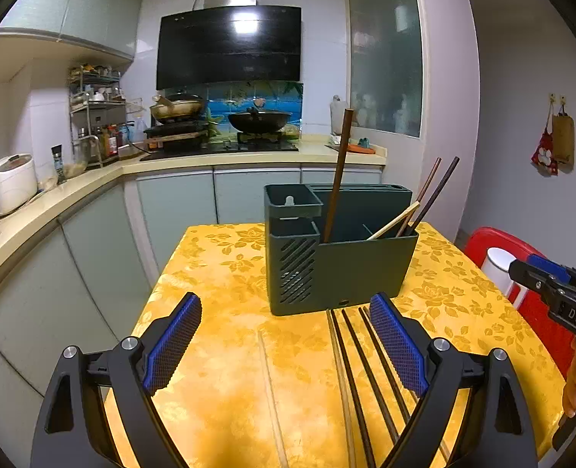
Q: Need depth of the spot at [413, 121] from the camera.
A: 73.6cm
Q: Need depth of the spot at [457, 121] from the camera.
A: 65.3cm
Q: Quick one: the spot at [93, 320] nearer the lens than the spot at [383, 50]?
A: yes
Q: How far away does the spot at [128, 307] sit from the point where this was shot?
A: 86.5cm
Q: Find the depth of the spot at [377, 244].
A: 28.4cm
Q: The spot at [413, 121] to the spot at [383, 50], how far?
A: 45.2cm
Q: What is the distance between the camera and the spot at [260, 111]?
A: 95.7cm
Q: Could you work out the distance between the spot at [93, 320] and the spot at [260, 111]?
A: 110.0cm
